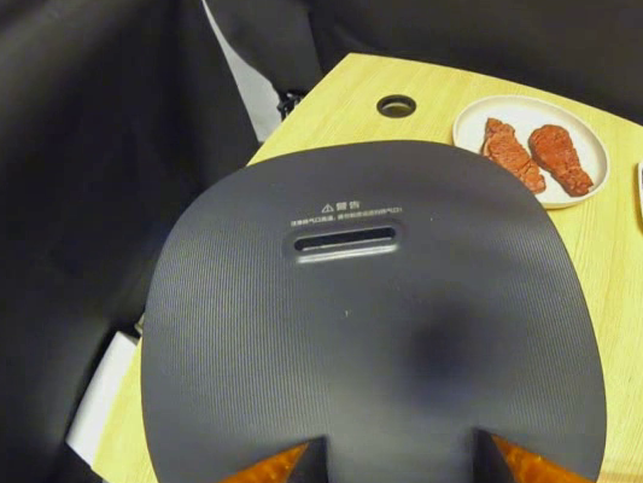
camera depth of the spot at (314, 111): 21 inches
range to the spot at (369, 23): 24 inches
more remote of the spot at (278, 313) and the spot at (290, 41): The spot at (290, 41)
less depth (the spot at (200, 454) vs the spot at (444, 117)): The spot at (200, 454)
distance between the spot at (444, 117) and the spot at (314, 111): 7 inches
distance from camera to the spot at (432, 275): 6 inches
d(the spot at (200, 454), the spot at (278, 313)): 3 inches
